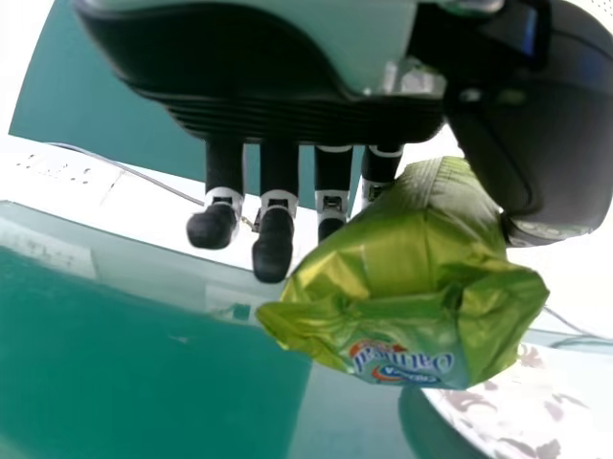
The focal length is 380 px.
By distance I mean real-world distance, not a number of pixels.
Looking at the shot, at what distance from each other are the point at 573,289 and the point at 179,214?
1.875ft

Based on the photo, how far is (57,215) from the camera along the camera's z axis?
384mm

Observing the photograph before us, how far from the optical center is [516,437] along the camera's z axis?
0.156m

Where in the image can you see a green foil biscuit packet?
[402,262]

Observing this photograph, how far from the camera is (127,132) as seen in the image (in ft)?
1.513

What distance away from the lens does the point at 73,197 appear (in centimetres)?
39.5

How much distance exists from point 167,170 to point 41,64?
0.267 metres

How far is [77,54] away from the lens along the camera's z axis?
445 mm

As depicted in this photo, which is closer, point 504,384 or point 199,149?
point 504,384

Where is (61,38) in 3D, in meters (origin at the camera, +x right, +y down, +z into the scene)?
(-0.370, -0.267, 0.439)

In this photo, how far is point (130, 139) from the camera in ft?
1.515

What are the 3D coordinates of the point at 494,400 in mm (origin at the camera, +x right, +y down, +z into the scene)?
(111, 112, 199)

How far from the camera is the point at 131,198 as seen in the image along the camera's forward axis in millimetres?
416

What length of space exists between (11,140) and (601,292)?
937 mm

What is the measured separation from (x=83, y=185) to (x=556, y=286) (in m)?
0.668

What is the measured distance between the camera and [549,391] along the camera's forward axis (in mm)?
221

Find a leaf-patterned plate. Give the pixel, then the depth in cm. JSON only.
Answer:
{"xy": [511, 406], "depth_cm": 19.2}

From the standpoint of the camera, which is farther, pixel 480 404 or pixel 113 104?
pixel 113 104
